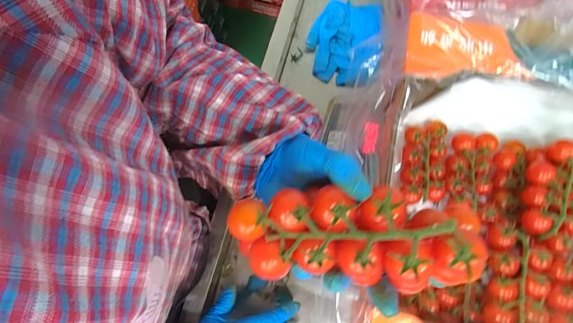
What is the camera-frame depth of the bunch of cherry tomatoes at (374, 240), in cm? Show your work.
Edges: (227, 222), (488, 250)
True size across the view ≈ 16.1 cm
Size in pixels = √((488 − 227)² + (250 − 222)²) = 262 px
Focal length ≈ 330 px
Depth = focal length × true size / size in pixels = 330 × 16.1 / 262 = 20.3 cm
